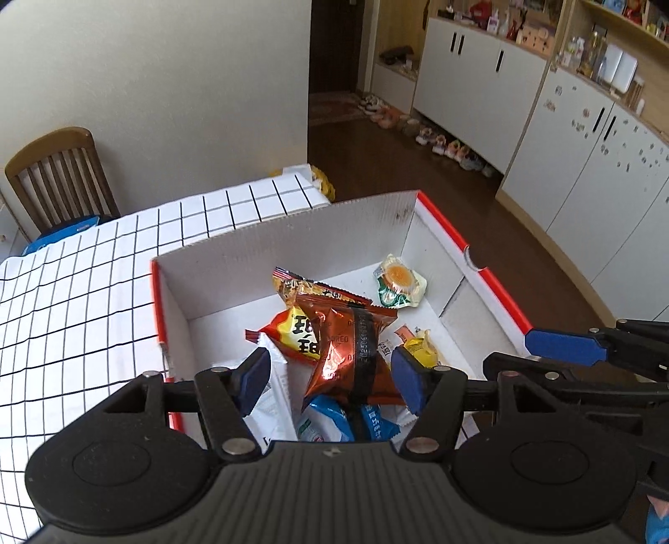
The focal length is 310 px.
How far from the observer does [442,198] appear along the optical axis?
67.45 inches

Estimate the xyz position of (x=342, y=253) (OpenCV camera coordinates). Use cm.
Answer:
(1.2, -2.8, 34.6)

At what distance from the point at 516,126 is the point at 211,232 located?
1.751 meters

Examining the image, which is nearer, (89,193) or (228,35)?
(228,35)

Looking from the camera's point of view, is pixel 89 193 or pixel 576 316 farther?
pixel 576 316

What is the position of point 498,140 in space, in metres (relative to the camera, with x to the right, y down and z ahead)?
(1.003, -0.832, 1.552)

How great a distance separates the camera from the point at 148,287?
346 millimetres

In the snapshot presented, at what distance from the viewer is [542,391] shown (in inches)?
2.95

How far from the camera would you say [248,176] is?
1.208 metres

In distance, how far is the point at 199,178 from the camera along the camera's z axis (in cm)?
110.5

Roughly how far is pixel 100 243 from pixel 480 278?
1.668ft

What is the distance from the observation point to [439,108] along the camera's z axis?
1.885 metres

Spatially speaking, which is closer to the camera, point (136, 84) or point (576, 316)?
point (136, 84)

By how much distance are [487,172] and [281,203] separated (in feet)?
6.237

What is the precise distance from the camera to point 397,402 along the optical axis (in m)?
0.222

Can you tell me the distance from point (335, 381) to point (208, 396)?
135mm

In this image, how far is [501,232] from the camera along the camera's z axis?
1.568 meters

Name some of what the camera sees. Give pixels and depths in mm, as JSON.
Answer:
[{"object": "checked table", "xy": [84, 293], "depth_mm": 331}, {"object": "copper Oreo packet", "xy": [356, 356], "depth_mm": 206}, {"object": "box", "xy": [268, 247], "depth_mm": 294}]
